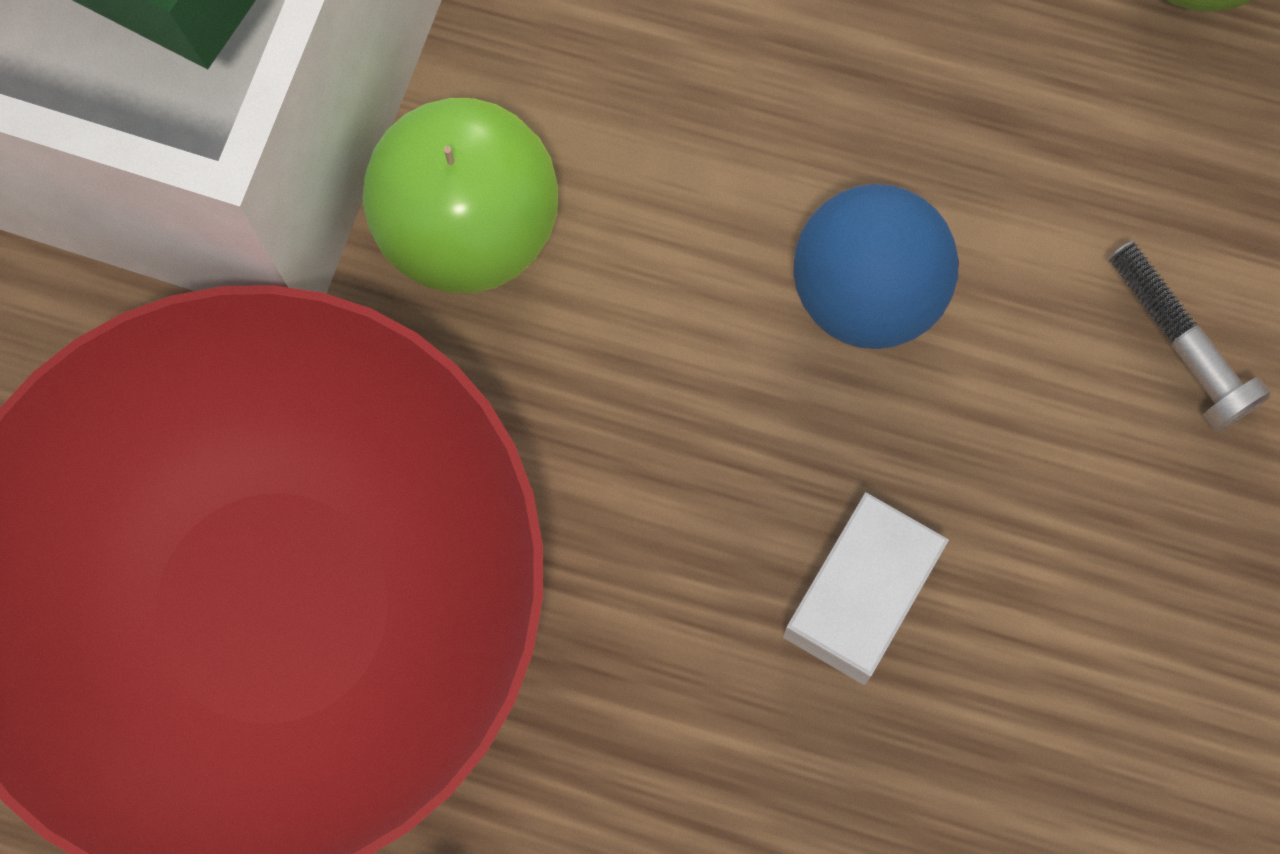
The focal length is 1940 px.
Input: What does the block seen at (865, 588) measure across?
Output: 1.2 inches
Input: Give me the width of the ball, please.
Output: 2.2 inches
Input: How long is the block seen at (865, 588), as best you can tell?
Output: 2.2 inches
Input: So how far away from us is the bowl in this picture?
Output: 26.4 inches
